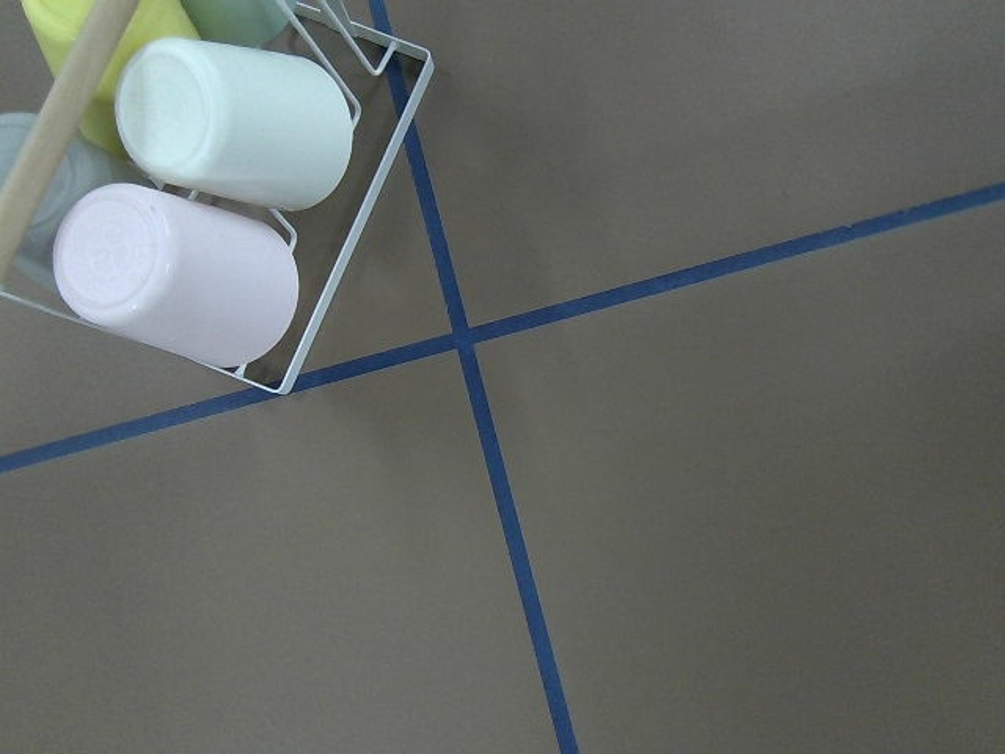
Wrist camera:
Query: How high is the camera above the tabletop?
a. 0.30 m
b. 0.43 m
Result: b
